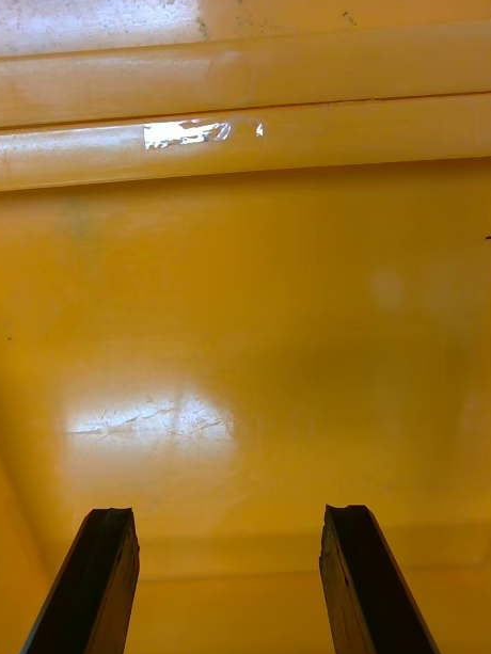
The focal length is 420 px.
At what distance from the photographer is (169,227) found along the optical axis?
183 millimetres

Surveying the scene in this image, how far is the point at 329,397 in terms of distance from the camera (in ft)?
0.744

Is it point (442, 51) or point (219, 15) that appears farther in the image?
point (219, 15)

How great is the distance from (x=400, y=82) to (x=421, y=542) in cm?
28.1

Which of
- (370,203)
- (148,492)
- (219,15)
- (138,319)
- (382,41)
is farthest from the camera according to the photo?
(148,492)

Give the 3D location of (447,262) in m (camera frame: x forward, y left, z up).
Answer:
(0.194, -0.093, 0.029)

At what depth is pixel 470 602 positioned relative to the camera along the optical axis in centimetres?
27.7

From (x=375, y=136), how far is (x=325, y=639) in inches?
11.18

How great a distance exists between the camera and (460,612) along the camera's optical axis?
27.1 cm

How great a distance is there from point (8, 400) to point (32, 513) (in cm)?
9.0

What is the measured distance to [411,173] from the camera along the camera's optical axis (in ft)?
0.578

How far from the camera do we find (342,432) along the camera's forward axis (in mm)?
238

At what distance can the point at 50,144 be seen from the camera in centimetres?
10.8

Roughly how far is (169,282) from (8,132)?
0.097m

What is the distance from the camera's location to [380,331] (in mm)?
210

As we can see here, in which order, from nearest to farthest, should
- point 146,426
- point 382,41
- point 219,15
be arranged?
point 382,41
point 219,15
point 146,426

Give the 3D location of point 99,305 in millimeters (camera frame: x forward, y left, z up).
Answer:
(199, 70, 10)

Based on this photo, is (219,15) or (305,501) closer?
(219,15)

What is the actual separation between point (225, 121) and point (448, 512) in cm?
27.1

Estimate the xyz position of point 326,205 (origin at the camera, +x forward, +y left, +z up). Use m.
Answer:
(0.181, -0.035, 0.052)

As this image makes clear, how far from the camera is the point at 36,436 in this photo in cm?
23.4

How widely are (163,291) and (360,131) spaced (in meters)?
0.116

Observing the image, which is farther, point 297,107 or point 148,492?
point 148,492
